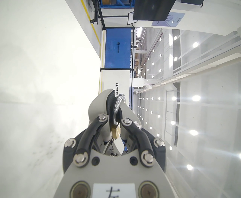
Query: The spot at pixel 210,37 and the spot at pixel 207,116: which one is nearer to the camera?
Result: The spot at pixel 210,37
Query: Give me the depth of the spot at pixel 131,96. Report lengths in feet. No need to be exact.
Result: ~11 feet
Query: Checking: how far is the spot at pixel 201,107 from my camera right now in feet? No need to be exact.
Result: ~18 feet
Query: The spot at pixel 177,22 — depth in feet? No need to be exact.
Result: ~9 feet
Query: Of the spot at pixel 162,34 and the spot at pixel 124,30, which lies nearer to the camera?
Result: The spot at pixel 124,30
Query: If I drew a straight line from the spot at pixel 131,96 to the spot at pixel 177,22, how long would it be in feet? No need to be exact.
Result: ~9 feet
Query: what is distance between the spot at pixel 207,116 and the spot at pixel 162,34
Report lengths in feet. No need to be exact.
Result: ~24 feet
